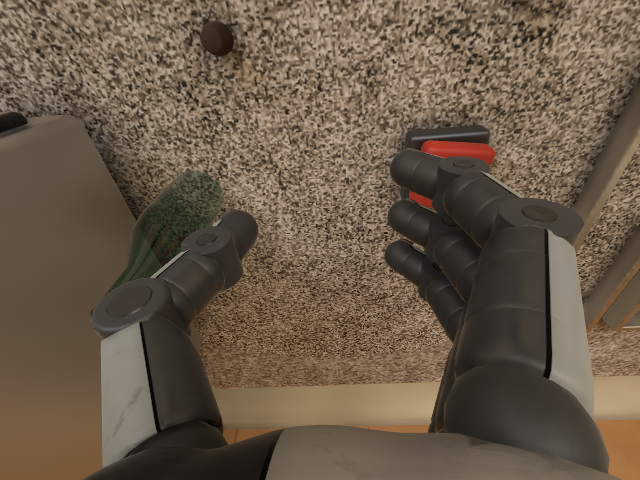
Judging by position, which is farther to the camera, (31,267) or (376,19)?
(376,19)

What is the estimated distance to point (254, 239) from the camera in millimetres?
131

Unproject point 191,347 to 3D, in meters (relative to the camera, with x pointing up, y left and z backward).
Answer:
(-0.030, 0.036, -0.080)

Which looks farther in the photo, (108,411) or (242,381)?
(242,381)

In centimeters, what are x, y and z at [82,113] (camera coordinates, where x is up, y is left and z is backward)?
(14.7, 27.7, -33.6)

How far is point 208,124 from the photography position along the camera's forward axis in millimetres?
343

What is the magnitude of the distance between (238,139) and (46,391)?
1.019 ft

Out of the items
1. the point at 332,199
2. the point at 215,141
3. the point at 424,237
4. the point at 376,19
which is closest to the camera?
the point at 424,237

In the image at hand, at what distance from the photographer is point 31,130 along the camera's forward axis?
263 millimetres

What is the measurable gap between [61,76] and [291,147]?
0.257m

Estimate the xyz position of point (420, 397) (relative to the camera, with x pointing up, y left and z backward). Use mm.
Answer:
(-490, -313, -899)

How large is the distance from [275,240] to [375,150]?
0.648ft

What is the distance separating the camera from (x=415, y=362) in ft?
2.127

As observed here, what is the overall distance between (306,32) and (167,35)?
0.140 meters

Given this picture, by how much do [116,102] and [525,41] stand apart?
44.3 cm

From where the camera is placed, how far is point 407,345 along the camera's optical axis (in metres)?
0.609

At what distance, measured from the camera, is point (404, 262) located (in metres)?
0.135

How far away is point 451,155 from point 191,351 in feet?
1.017

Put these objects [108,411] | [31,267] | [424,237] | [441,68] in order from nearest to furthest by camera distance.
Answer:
[108,411]
[424,237]
[31,267]
[441,68]

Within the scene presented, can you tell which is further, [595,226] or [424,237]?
[595,226]

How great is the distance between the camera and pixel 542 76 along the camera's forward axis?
0.310 metres

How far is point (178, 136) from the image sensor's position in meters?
0.351

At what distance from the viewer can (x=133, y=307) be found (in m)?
0.084
